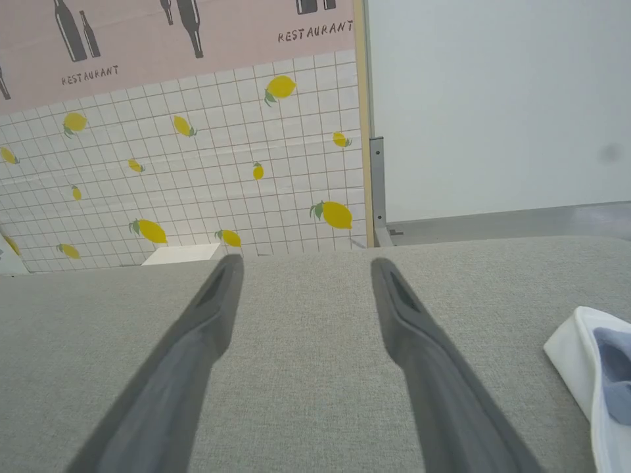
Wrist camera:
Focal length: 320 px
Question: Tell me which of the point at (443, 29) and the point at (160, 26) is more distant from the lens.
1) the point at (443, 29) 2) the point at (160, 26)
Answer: 1)

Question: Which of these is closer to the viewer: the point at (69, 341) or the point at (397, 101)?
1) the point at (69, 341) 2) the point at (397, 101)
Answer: 1)

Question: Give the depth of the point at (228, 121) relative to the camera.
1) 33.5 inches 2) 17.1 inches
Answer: 1)

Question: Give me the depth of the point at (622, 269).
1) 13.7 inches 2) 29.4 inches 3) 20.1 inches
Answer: 1)

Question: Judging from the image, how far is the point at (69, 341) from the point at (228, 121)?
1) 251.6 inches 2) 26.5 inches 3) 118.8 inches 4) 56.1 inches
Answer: 2)

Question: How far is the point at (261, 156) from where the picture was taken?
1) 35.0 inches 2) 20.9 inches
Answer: 1)

